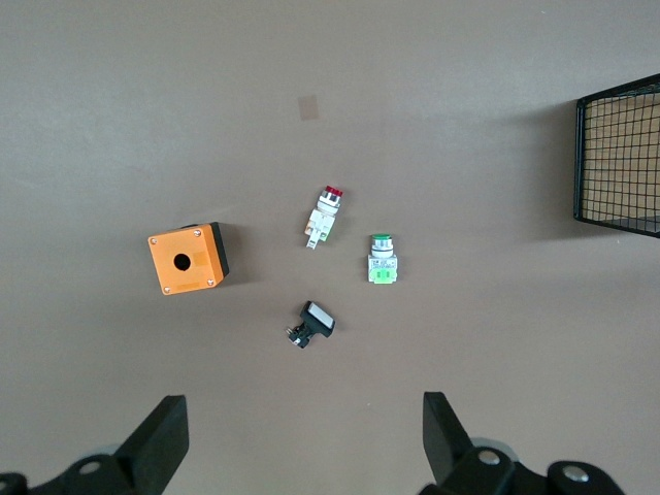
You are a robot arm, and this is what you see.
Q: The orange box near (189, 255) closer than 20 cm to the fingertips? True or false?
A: False
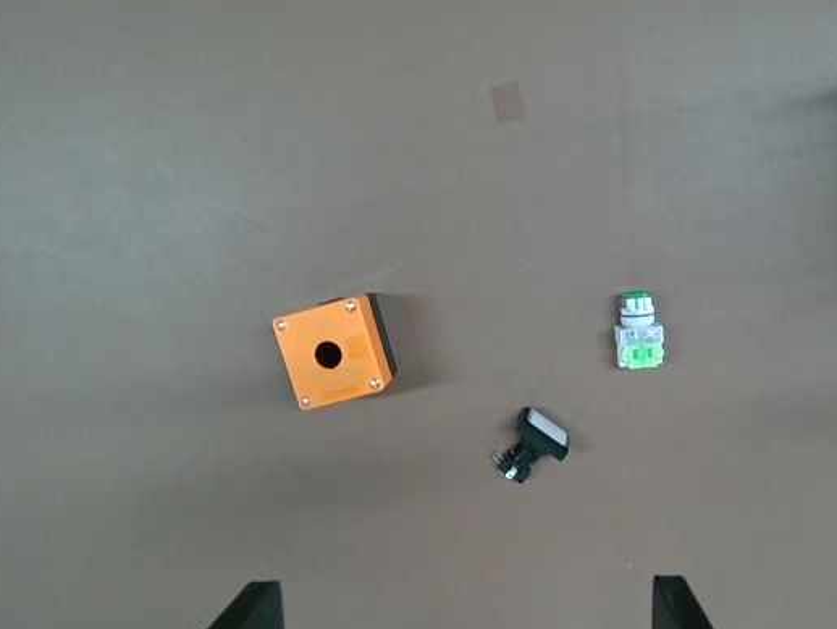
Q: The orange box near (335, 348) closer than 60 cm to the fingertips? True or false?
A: True
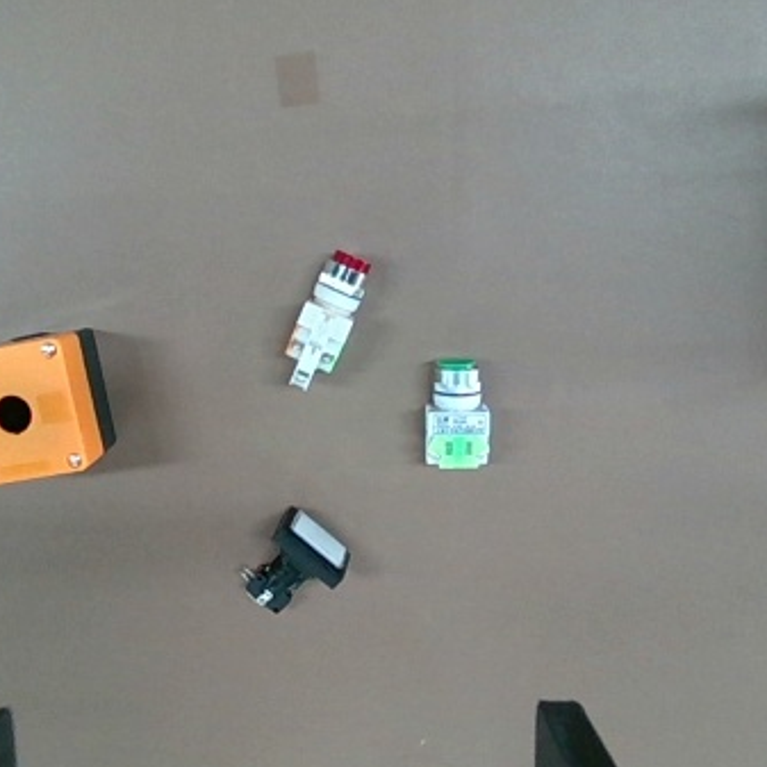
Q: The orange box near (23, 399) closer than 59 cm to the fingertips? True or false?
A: True
